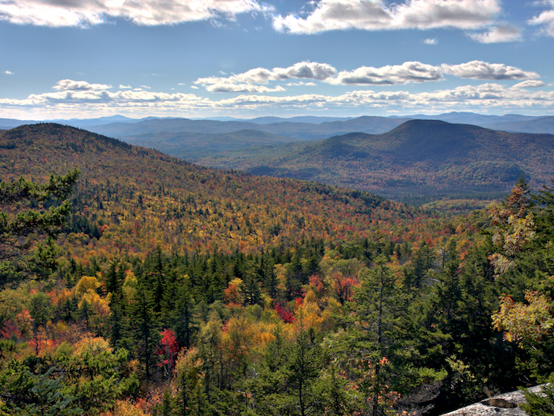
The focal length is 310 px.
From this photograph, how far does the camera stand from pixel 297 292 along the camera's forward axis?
65072 mm

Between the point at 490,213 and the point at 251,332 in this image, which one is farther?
the point at 251,332

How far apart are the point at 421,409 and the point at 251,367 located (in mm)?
14869

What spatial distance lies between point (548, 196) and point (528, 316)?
18.0m

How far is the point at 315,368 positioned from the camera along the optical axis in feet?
68.0

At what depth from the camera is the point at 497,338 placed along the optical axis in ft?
82.9

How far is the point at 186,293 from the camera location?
45.9 m

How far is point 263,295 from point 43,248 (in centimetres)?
4907

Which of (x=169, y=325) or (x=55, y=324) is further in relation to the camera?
(x=55, y=324)

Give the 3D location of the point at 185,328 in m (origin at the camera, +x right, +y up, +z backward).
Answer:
(-12.04, -15.94, -40.54)

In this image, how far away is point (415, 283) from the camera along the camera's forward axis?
55.6 meters

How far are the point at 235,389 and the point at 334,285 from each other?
102ft

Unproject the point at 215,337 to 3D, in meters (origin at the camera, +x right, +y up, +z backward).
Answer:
(-6.74, -14.31, -33.83)

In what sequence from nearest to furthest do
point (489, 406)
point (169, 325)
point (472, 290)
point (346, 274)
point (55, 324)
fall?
point (489, 406) → point (472, 290) → point (169, 325) → point (55, 324) → point (346, 274)

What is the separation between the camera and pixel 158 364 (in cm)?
4001

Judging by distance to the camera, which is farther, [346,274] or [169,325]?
[346,274]

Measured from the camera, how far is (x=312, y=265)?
68045 millimetres

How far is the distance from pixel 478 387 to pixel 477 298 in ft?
22.9

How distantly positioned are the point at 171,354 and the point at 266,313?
1520 cm

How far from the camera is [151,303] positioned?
39.0 meters

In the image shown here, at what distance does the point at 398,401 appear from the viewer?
25.9 m

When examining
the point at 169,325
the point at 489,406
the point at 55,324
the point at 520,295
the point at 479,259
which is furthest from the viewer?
the point at 55,324

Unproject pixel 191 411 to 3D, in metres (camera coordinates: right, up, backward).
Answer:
(-6.90, -16.54, -24.92)
